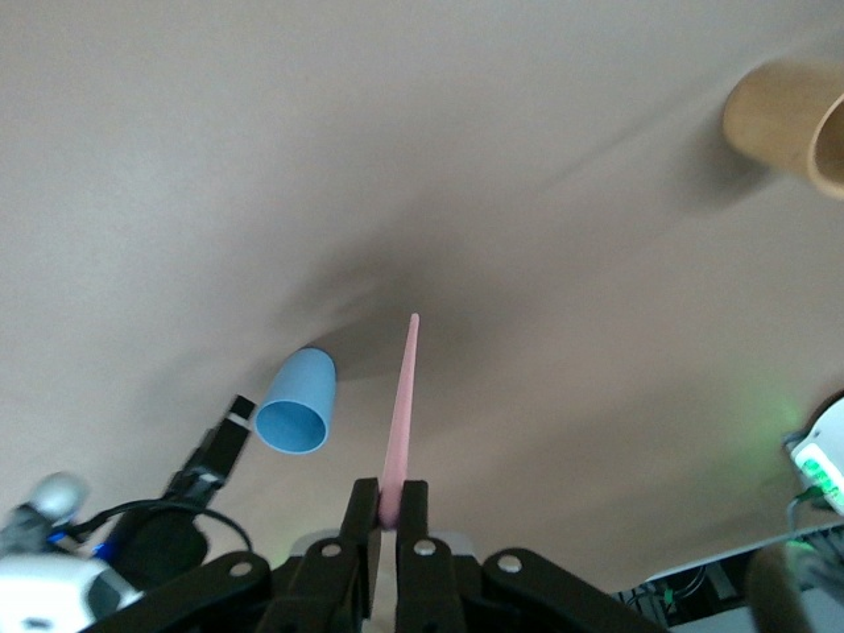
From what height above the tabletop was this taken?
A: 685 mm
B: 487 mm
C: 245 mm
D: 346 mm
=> B: 487 mm
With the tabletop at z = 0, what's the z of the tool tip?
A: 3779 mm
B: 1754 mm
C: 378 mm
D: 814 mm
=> C: 378 mm
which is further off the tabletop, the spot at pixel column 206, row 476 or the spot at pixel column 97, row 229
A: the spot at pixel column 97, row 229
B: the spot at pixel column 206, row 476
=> B: the spot at pixel column 206, row 476
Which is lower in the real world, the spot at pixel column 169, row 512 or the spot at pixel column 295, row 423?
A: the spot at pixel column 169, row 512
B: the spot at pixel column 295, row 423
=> B: the spot at pixel column 295, row 423
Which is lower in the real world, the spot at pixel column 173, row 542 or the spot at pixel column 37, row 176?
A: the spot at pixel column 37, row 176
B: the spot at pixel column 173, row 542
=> A: the spot at pixel column 37, row 176
